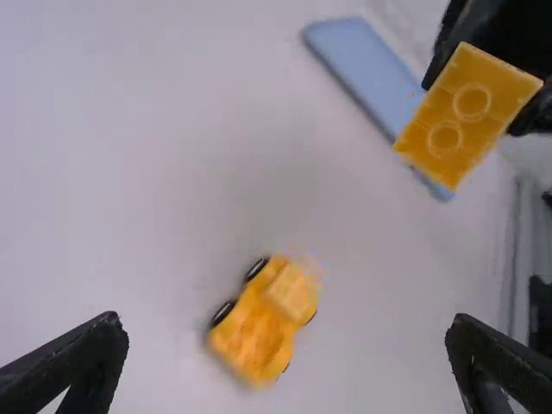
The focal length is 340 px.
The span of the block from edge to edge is 3.0 centimeters.
